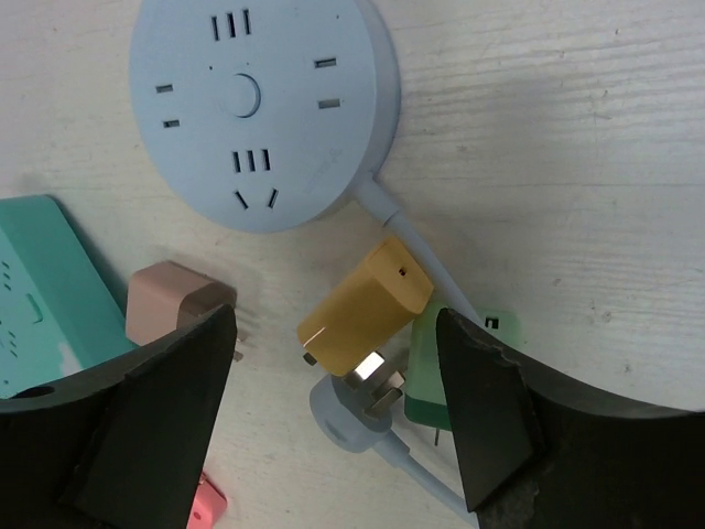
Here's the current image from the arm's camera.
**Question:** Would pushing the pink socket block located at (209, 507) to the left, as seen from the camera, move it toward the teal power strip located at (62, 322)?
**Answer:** yes

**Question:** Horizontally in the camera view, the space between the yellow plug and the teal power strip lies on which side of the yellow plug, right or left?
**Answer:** left

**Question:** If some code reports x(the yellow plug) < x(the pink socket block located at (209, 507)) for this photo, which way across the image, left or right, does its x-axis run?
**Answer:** left

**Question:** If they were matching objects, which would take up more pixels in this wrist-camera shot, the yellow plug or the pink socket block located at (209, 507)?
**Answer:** the yellow plug

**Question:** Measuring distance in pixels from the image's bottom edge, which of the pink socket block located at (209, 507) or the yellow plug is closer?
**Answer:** the pink socket block

